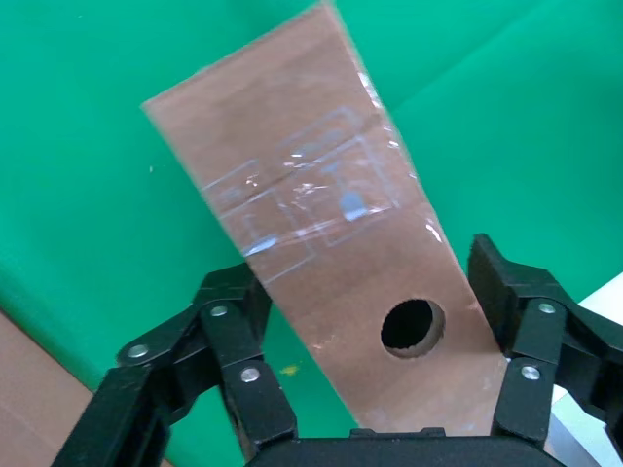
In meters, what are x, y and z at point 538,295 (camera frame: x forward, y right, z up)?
(0.118, 0.066, -0.018)

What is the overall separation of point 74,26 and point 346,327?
17.2 centimetres

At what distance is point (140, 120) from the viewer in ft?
0.667

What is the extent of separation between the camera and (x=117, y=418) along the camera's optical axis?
86 millimetres

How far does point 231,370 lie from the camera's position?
0.096 m

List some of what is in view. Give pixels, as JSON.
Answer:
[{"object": "box", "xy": [321, 195]}]

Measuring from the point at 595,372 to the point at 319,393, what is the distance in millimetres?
205

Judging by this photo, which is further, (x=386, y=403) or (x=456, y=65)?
(x=456, y=65)

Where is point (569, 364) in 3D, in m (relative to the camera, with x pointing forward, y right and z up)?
(0.107, 0.069, -0.035)

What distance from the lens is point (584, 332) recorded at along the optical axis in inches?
4.19

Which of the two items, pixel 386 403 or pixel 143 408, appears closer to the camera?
pixel 143 408

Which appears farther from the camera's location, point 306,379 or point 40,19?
point 306,379

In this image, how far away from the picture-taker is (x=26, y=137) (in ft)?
0.676

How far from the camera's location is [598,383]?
0.346ft

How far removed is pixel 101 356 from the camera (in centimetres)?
26.2

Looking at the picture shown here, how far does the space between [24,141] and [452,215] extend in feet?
0.727

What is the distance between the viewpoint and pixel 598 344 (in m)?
0.102
